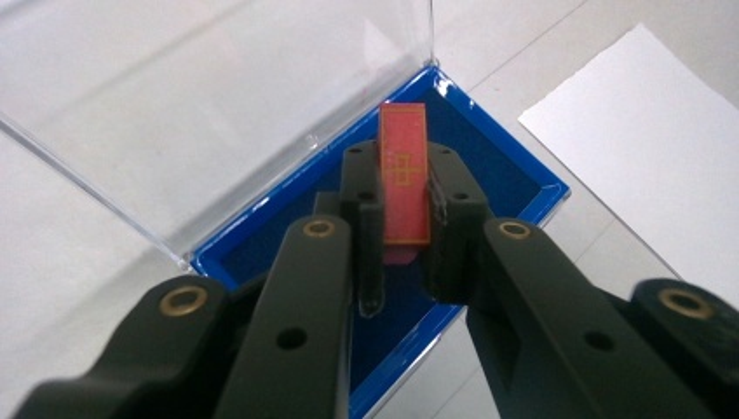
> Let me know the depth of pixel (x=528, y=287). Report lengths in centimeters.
6.2 centimeters.
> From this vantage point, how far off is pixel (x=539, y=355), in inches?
2.2 inches.
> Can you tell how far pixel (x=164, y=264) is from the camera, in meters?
0.149 meters.
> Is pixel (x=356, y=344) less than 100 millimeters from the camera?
No.
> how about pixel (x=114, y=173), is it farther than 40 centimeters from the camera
No.
